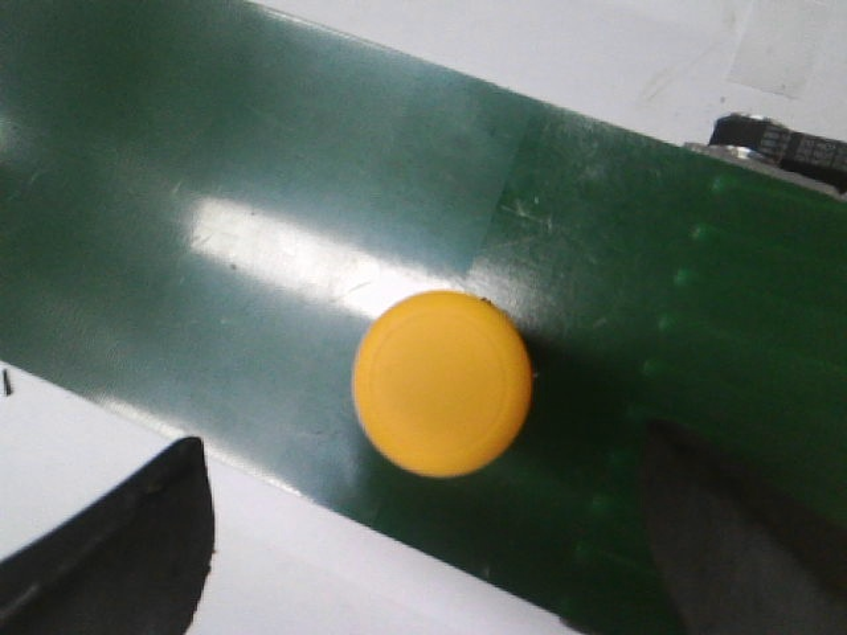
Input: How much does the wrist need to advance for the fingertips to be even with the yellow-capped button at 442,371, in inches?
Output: 1.1 in
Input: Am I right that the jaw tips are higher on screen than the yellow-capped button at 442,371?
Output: no
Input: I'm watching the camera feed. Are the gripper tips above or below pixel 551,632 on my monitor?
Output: above
